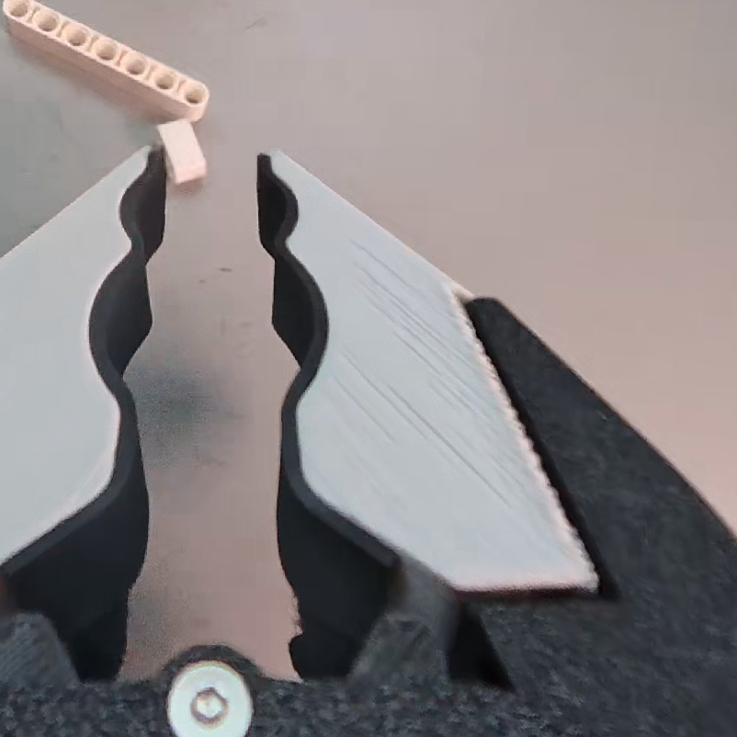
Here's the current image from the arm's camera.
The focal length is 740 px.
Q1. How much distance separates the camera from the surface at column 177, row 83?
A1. ~167 mm

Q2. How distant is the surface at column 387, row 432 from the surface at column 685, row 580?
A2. ~28 mm

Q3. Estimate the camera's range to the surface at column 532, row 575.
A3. ~73 mm

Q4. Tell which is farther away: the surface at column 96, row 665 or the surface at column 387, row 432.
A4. The surface at column 96, row 665

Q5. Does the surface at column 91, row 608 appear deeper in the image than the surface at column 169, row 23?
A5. No

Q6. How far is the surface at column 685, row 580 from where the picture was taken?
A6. ~75 mm

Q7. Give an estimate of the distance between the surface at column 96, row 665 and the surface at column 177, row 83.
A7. ~128 mm

